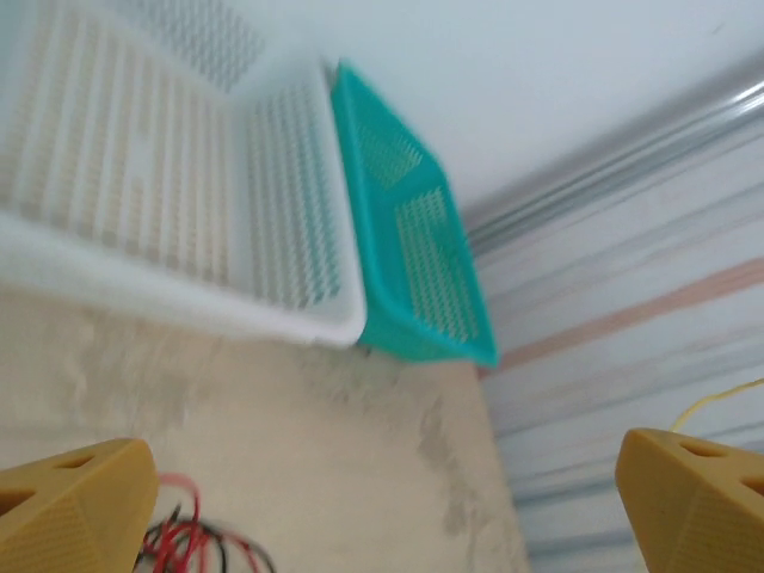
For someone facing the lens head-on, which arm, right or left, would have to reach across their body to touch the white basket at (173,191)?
Left.
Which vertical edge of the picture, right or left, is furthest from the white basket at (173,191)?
Right.
